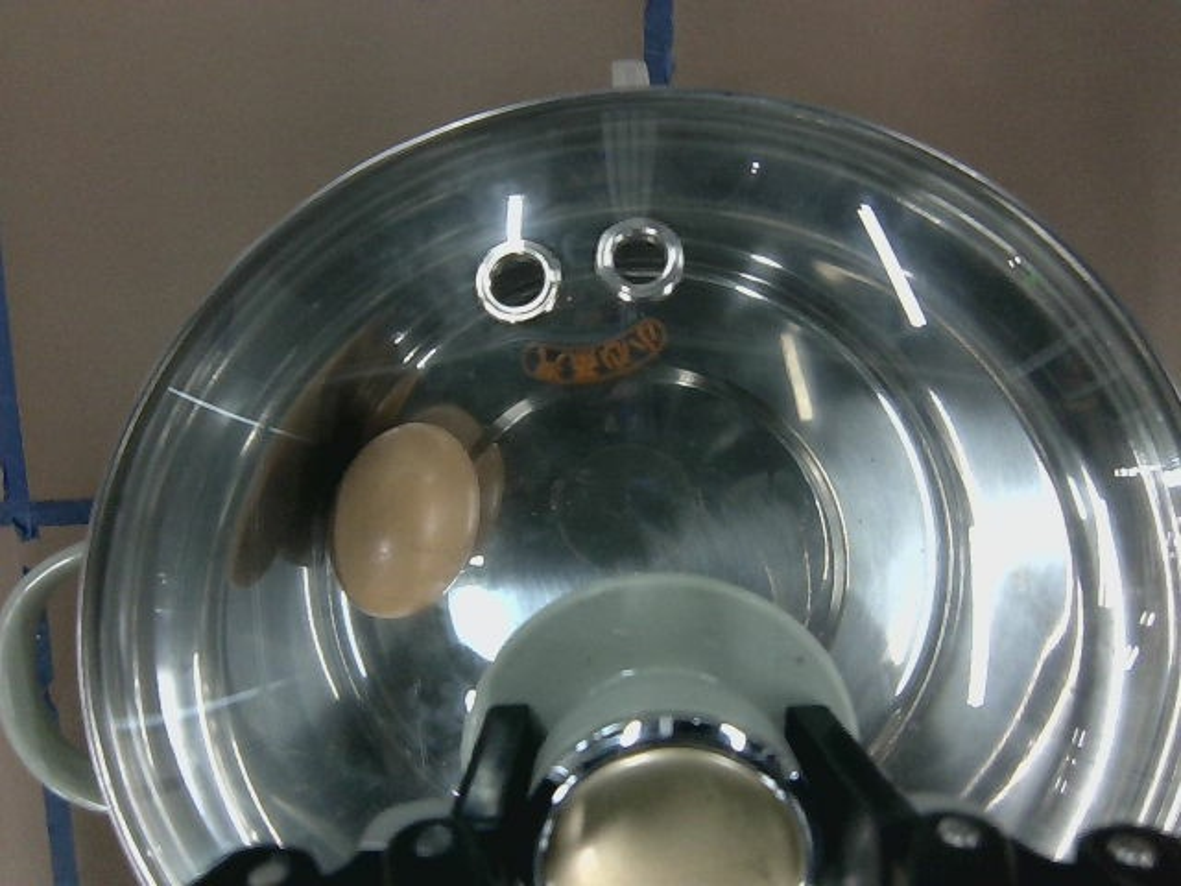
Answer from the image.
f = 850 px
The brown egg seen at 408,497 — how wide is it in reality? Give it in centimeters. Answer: 4.0
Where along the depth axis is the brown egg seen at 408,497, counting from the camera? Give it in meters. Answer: 0.239
